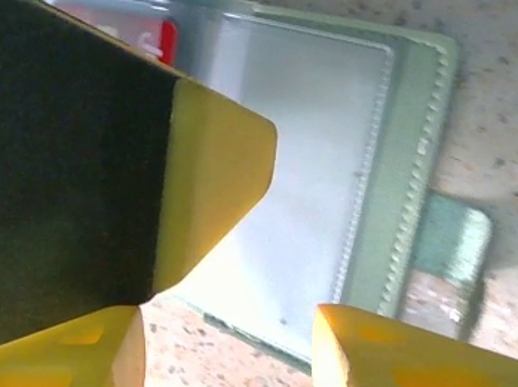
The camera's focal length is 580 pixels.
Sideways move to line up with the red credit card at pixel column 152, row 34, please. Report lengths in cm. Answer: left: 2.3
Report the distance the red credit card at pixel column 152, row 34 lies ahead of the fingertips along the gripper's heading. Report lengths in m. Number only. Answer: 0.108
